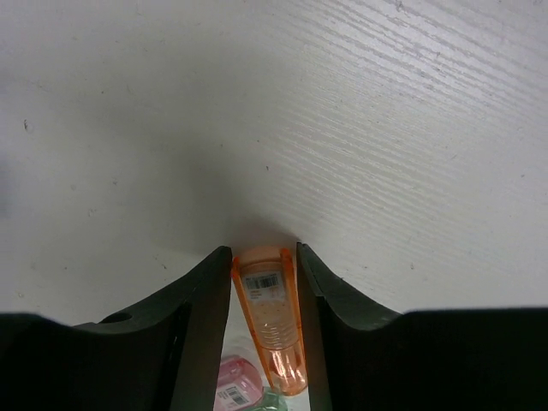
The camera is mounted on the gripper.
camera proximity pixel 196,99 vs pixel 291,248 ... pixel 196,99
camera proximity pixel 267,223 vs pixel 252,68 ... pixel 252,68
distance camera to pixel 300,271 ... 11.9 cm
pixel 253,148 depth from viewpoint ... 13.4 cm
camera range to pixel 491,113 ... 12.8 cm
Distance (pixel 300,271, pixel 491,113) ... 9.5 cm
